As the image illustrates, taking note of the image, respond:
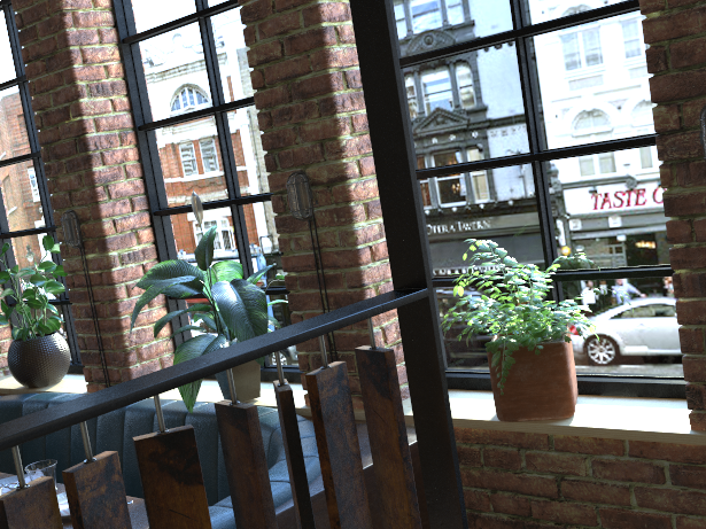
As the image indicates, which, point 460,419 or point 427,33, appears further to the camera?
point 427,33

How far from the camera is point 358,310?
1.16 metres

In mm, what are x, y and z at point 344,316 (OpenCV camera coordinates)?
(-10, 58, 1139)

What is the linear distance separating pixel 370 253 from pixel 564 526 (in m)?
0.95

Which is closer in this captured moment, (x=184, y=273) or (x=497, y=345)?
(x=497, y=345)

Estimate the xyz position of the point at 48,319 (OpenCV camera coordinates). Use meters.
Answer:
(-1.40, 0.25, 4.52)

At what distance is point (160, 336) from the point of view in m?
3.99

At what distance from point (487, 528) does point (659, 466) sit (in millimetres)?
563

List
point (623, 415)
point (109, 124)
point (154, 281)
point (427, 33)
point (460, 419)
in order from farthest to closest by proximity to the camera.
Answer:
point (109, 124) → point (154, 281) → point (427, 33) → point (460, 419) → point (623, 415)

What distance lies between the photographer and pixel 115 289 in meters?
3.83

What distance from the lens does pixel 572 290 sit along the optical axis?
297cm

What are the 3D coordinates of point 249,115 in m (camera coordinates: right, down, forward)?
(-0.37, -0.53, 3.61)

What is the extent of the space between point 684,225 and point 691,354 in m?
0.30

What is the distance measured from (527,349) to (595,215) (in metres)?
0.43

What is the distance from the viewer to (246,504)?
1.03m

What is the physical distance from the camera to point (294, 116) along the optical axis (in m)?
3.10

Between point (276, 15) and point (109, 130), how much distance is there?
3.48 feet

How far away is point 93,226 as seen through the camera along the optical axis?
383 cm

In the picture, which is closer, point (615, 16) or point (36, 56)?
point (615, 16)

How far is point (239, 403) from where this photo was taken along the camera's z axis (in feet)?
3.36

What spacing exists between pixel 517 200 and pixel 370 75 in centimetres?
184

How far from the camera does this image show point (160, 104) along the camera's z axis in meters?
3.89

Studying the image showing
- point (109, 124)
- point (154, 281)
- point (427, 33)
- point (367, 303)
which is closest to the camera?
point (367, 303)
